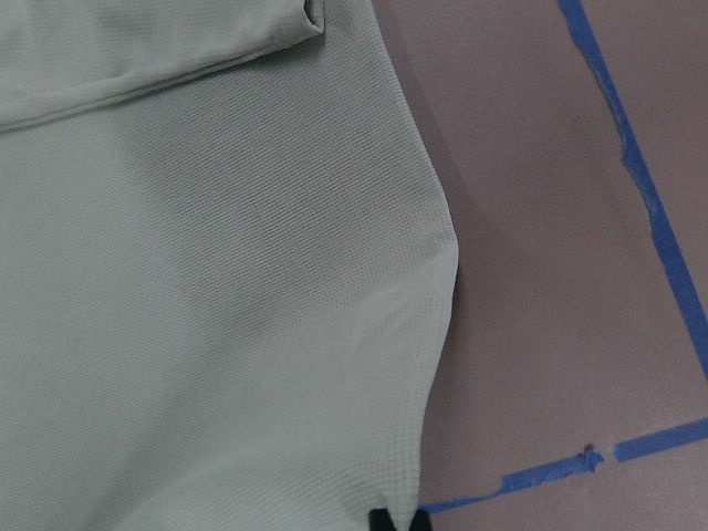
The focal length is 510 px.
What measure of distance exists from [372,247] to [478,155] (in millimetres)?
75

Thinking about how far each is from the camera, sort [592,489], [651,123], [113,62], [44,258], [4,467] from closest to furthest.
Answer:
[651,123]
[592,489]
[113,62]
[44,258]
[4,467]

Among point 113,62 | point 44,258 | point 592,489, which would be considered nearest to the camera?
point 592,489

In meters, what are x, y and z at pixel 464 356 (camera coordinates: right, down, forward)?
(0.059, 0.051, 0.280)

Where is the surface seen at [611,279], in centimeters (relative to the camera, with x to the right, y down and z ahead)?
(13.1, 0.8, 26.2)

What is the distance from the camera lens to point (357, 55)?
0.899 ft

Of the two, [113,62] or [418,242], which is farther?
[113,62]

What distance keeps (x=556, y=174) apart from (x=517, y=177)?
0.064ft

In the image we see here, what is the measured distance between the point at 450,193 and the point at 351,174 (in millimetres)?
55

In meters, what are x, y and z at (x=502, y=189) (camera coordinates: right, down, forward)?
(0.077, -0.039, 0.268)

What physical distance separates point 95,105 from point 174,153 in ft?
0.192

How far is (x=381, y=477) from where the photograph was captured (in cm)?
17.3

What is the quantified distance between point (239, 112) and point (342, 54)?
0.219 feet

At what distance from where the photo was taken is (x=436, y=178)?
0.890ft

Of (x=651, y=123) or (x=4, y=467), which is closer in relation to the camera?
(x=651, y=123)

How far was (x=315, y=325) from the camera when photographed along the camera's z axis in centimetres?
29.3

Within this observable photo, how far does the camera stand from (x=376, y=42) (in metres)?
0.269

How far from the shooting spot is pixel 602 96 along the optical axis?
255mm

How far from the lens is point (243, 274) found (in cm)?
30.0

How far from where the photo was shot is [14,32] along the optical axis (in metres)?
0.315

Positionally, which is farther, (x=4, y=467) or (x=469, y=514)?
(x=4, y=467)

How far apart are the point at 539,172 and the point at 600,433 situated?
0.141 metres

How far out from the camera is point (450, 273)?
0.270 m
